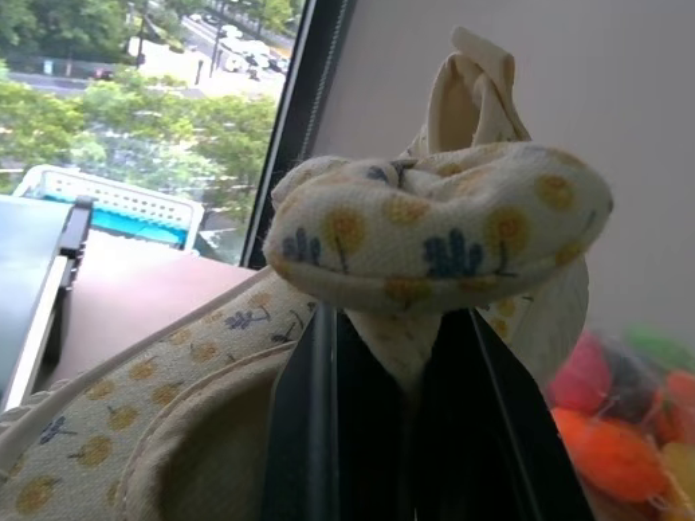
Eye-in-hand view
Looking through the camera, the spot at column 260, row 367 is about 9 centimeters away.
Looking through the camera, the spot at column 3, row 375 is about 25 centimeters away.
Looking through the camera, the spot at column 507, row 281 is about 6 centimeters away.
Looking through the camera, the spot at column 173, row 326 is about 12 centimeters away.
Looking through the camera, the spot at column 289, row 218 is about 6 centimeters away.
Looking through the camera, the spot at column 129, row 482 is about 8 centimeters away.
